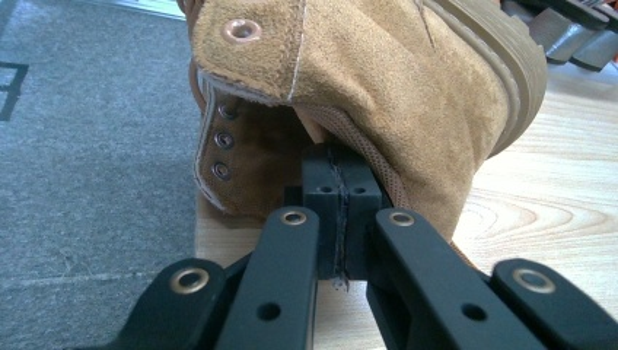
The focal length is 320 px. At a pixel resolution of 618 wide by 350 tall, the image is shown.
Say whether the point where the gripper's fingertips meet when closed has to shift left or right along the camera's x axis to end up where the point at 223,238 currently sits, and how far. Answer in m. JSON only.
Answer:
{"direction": "left", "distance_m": 0.043}

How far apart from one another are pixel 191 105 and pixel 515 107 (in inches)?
37.49

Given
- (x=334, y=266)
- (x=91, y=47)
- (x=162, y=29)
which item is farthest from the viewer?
(x=162, y=29)

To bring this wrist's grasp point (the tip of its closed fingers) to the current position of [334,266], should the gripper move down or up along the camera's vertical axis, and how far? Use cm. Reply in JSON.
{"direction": "down", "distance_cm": 3.1}

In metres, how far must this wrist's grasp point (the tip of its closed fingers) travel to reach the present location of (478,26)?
0.09

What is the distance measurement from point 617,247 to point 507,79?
0.19 meters

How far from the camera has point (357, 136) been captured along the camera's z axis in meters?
0.10

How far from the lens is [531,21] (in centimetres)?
34.6

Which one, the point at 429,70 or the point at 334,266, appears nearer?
the point at 334,266

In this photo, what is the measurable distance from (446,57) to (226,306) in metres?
0.11

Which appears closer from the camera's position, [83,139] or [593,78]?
[593,78]

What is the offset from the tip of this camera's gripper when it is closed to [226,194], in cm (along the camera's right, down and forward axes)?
(-3.9, 1.3, 2.3)

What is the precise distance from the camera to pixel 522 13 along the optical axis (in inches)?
14.30

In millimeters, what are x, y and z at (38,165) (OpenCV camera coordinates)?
(-630, -22, 732)

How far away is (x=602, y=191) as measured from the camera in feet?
0.86

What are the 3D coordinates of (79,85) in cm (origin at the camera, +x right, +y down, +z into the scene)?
(-63.9, -25.0, 87.4)

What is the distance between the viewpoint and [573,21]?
1.026 ft

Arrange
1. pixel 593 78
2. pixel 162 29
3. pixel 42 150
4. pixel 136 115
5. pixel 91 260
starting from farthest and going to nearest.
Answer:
pixel 162 29 → pixel 136 115 → pixel 42 150 → pixel 91 260 → pixel 593 78

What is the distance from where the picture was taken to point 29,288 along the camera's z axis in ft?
2.01

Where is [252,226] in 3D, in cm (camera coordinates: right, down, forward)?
(-2.6, 2.4, 14.5)

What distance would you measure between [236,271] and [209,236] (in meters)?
0.08

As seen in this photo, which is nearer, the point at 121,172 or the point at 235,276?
the point at 235,276

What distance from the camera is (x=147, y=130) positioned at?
0.87 metres

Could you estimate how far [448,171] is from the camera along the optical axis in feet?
0.34

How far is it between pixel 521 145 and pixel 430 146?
21.2cm

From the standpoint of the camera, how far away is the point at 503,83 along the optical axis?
0.13 metres

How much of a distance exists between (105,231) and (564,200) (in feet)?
2.66
